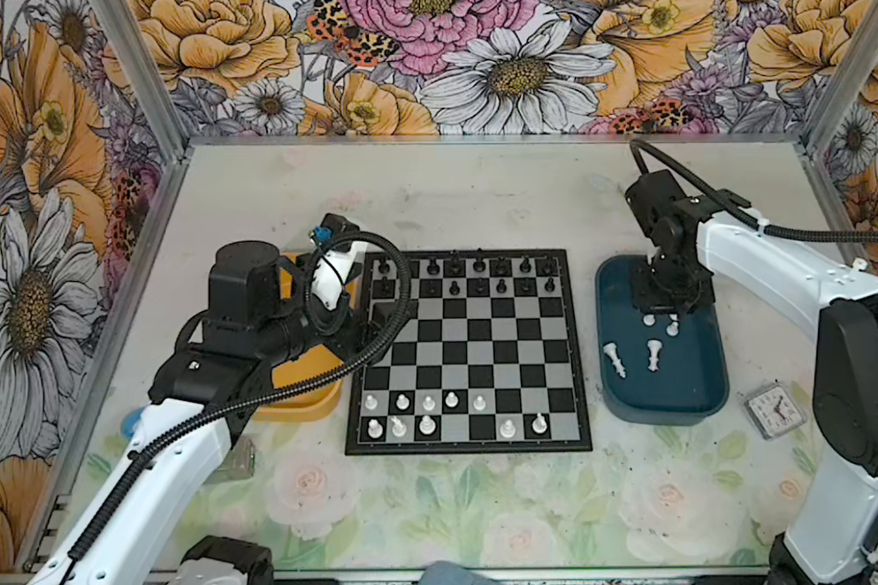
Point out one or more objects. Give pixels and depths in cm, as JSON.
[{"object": "black white chessboard", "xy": [486, 361], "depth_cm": 93.6}]
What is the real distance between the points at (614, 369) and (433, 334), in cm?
26.0
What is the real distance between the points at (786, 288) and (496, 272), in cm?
51.0
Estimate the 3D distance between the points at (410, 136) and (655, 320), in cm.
56.9
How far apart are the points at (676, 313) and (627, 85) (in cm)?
48.2
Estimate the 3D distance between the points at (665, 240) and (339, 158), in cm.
68.5
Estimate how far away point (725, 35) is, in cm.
111.3
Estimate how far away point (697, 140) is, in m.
1.288
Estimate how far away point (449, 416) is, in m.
0.889
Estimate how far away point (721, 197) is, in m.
0.708
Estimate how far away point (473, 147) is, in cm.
125.5
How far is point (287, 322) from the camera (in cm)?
66.0
